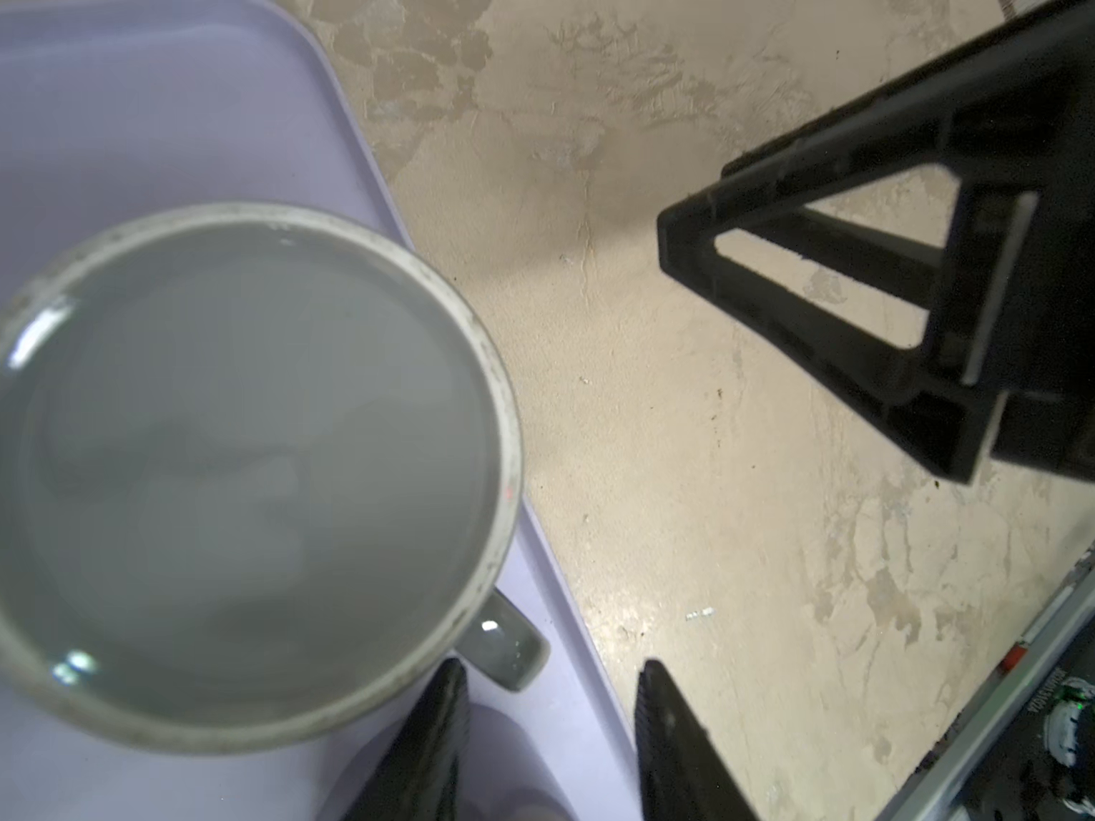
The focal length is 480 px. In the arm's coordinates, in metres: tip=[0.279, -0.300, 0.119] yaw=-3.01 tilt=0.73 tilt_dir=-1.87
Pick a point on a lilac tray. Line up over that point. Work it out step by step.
Lilac tray: pixel (81, 117)
Where the gripper would land: (460, 602)
Error right in the picture ≈ -0.133 m
Error up in the picture ≈ 0.155 m
Picture right, in the arm's axes = (cos(yaw), sin(yaw)) = (cos(-3.01), sin(-3.01)) = (-0.991, -0.131)
Picture up, in the arm's axes = (-sin(yaw), cos(yaw)) = (0.131, -0.991)
Move = error right × picture right + error up × picture up = -0.133 × (-0.991, -0.131) + 0.155 × (0.131, -0.991) = (0.152, -0.136) m
Goal = tip + move = (0.279, -0.300) + (0.152, -0.136) = (0.431, -0.436) m
Length of the move = √(0.152² + (-0.136)²) = 0.204 m
Lined up before the move (within 0.02 m)? 0.204 ≥ 0.02, so no
